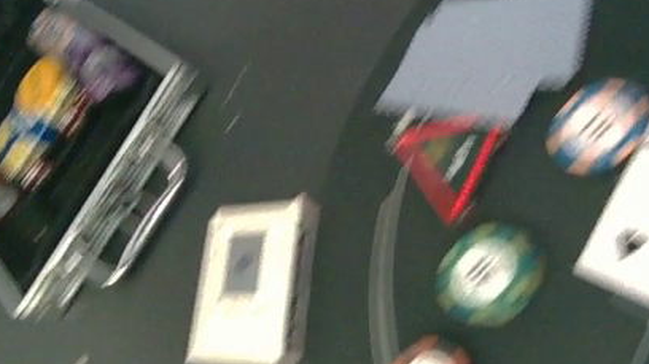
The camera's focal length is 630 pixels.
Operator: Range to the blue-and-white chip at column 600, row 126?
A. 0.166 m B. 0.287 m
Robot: B
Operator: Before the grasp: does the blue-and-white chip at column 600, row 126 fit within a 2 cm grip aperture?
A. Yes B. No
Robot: B
